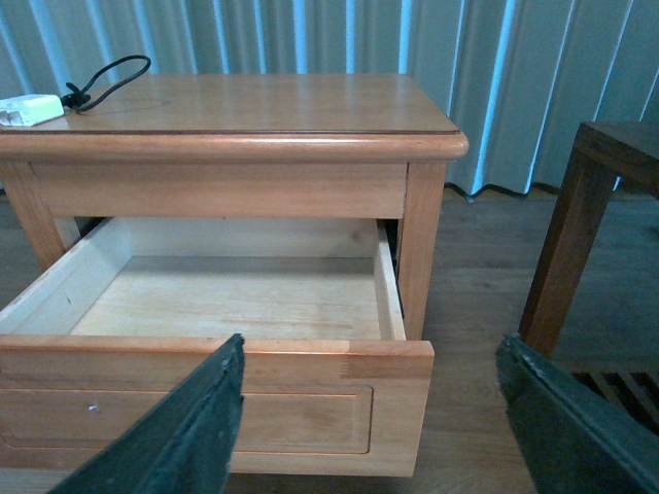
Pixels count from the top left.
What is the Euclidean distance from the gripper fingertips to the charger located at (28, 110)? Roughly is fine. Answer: 44 cm
